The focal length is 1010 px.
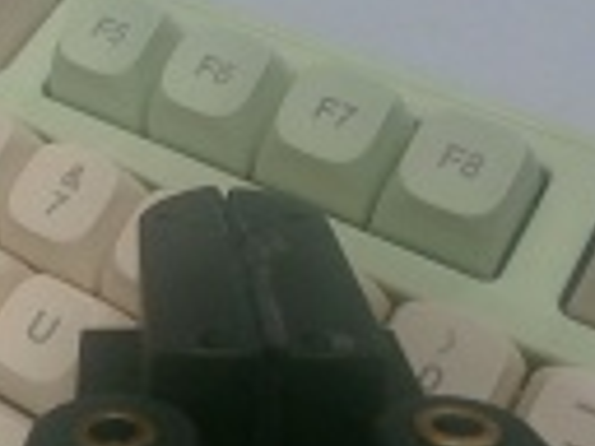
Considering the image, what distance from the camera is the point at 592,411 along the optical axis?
120mm

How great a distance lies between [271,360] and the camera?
6.9cm

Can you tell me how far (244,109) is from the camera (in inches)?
5.67

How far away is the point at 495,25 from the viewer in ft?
0.678

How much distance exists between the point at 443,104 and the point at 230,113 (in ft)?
0.097

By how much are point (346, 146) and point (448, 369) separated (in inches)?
1.34

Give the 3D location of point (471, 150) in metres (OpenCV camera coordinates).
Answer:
(0.022, -0.009, 0.137)

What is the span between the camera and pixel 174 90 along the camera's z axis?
147 mm

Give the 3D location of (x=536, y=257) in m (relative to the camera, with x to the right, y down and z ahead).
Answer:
(0.031, 0.005, 0.139)

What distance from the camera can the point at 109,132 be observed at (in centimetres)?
15.3

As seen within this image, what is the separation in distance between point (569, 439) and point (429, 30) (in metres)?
0.108

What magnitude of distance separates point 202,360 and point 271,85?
82 millimetres

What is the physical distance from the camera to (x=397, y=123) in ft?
0.462

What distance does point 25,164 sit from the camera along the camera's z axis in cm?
14.5

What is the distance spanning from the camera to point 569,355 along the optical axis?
131 mm

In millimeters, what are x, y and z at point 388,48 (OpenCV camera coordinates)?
(17, -34, 204)
